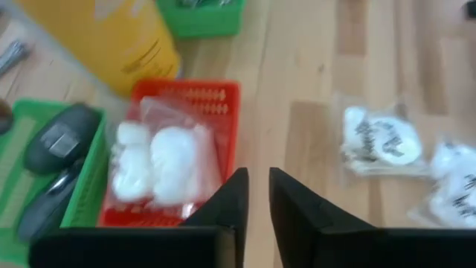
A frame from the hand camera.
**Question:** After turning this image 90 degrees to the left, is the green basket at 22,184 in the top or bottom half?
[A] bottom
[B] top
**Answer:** [A] bottom

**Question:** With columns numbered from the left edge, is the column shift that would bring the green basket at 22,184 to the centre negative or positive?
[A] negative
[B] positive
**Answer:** [B] positive

